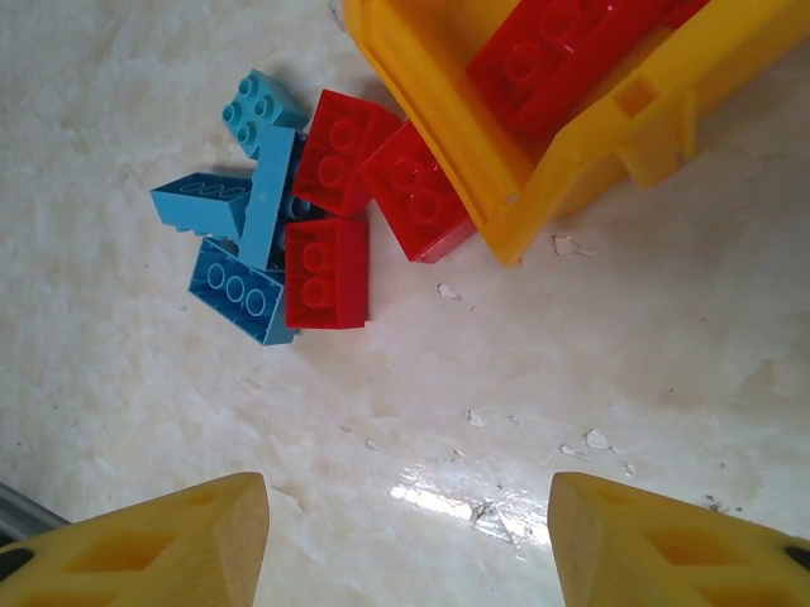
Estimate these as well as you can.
(1) When laying out callouts, which side of the blue brick at (246, 294), right or left, is nearer the gripper?
Solution: right
(2) For the longest reach from an image edge to the blue brick at (246, 294), should the arm enter from the left or right edge?
Solution: right
